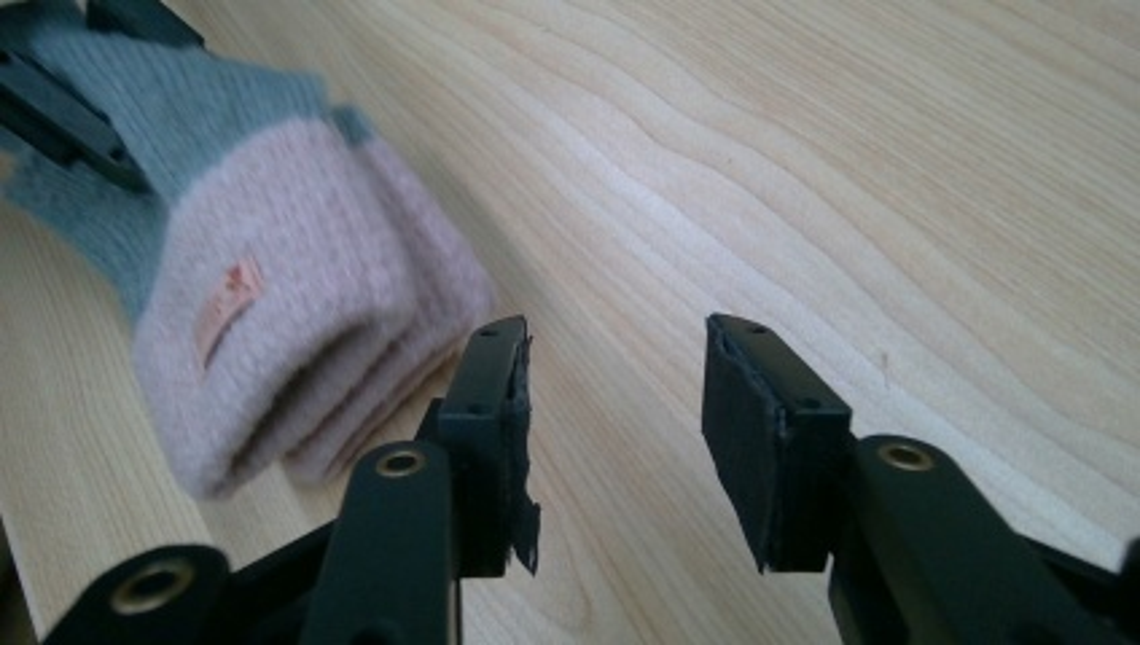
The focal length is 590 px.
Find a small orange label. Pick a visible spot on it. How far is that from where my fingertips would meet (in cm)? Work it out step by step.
Where the fingertips would meet: at (615, 356), depth ~ 11.2 cm
Small orange label: at (235, 294), depth ~ 12.5 cm
Ahead = object depth - fingertip depth = 12.5 - 11.2 = 1.3 cm
Right of the fingertips ~ -8.1 cm
Down from the fingertips ~ -1.3 cm
Straight-line distance = sqrt(ahead**2 + right**2 + down**2) = sqrt(1.3**2 + (-8.1)**2 + (-1.3)**2) = 8.3 cm
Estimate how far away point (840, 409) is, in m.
0.070
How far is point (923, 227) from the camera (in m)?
0.169
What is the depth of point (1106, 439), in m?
0.141
